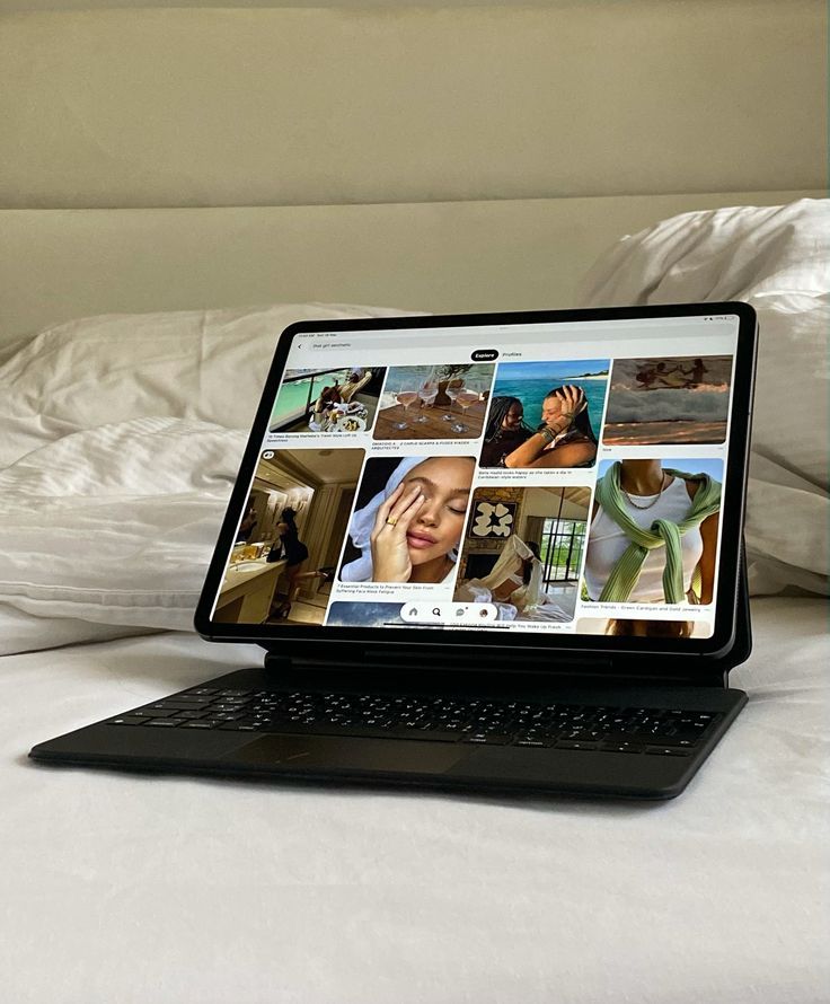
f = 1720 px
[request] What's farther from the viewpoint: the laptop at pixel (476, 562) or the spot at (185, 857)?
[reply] The laptop at pixel (476, 562) is deeper.
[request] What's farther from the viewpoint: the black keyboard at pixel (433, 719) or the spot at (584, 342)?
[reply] The spot at (584, 342) is deeper.
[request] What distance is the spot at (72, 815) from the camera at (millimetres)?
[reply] 665 millimetres or so.
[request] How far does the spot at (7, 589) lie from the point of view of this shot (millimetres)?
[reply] I'd say 936 millimetres.
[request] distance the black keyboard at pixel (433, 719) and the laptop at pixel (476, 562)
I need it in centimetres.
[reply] That's roughly 10.6 centimetres.
